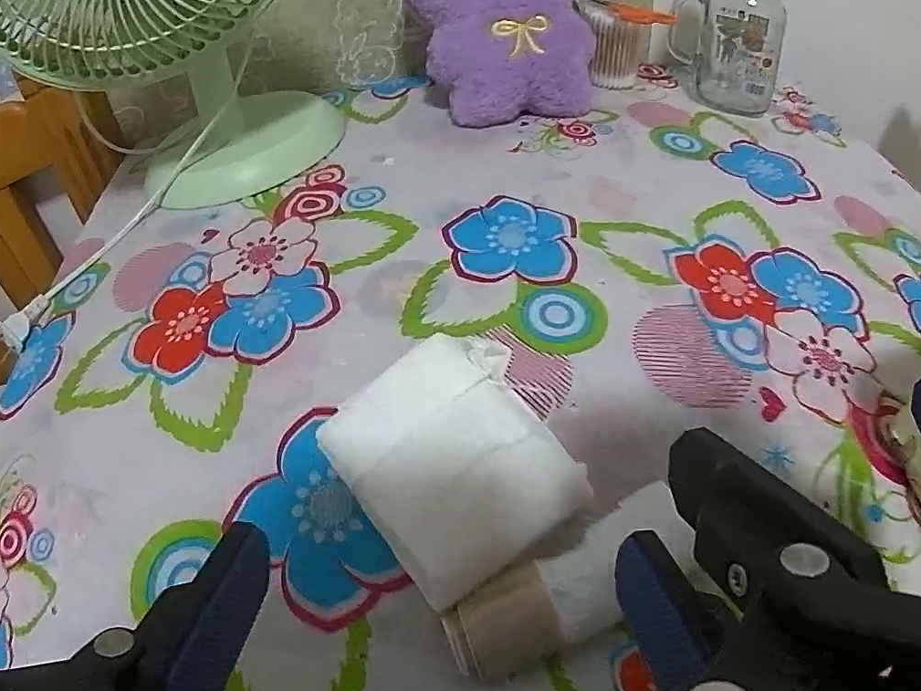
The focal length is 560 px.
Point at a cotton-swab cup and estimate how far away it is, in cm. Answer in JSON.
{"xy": [616, 51], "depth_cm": 42.0}
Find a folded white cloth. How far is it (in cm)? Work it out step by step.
Pixel: (452, 466)
Endpoints: (391, 367), (522, 553)
Size in pixels = sqrt((522 - 391)**2 + (553 - 367)**2) = 228 px
True size ~ 8.5 cm
Depth = focal length * true size / size in pixels = 560 * 8.5 / 228 = 20.9 cm
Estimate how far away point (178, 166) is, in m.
0.361
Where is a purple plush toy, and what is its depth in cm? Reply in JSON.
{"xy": [502, 19], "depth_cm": 35.2}
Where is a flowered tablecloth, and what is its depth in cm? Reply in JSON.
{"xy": [525, 256], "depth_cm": 29.6}
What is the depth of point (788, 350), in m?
0.239
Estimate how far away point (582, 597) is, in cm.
16.7
